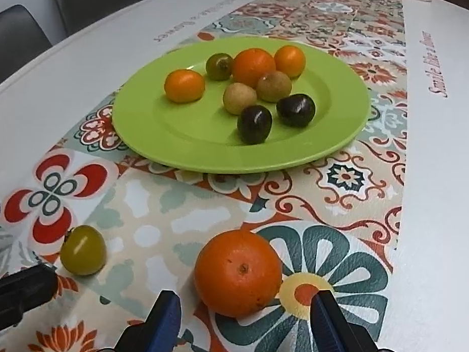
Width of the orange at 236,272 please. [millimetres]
About 39 millimetres, judging by the image.

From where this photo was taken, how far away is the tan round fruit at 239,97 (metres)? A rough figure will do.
0.22 metres, roughly.

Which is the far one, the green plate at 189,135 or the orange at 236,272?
The green plate, by depth.

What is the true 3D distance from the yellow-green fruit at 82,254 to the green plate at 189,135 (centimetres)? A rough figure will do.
Estimated: 12 centimetres.

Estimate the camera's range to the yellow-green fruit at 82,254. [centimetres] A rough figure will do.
About 15 centimetres.

